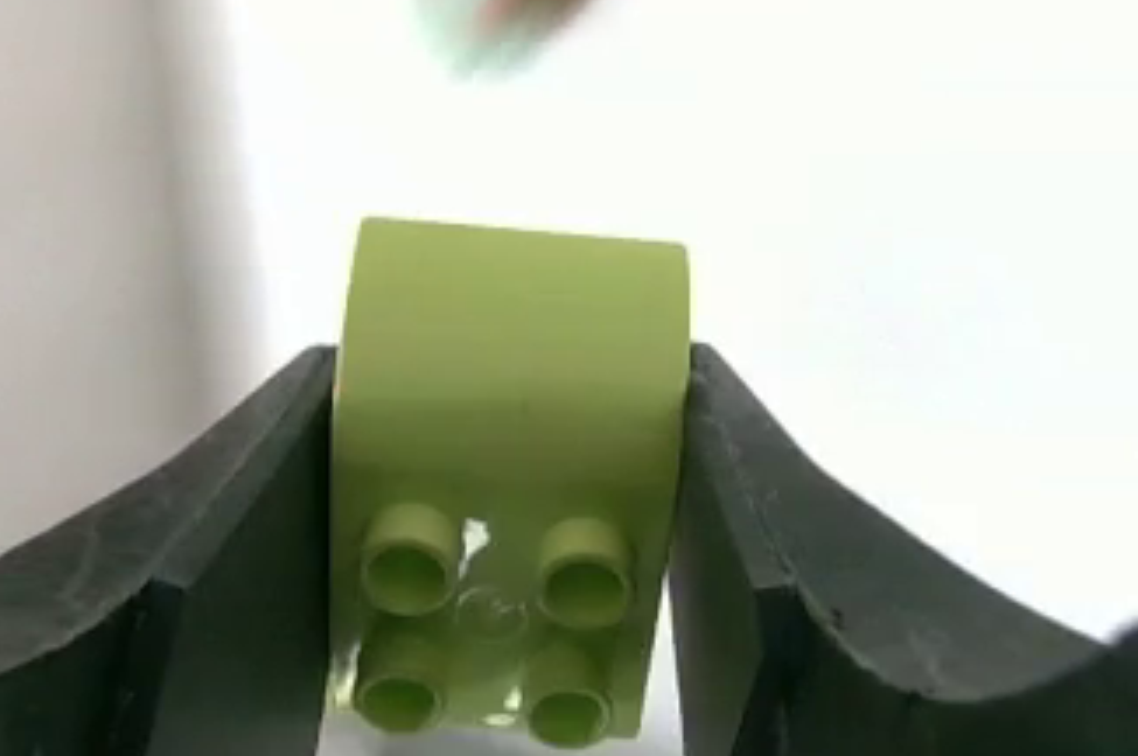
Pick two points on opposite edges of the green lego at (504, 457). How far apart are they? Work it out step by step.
Actual size: about 4.9 cm
Edges: (482, 726), (524, 231)
Size in pixels = sqrt((524 - 482)^2 + (726 - 231)^2) = 497 px
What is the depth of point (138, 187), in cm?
83.3
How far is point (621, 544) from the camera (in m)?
0.125
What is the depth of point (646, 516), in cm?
12.5
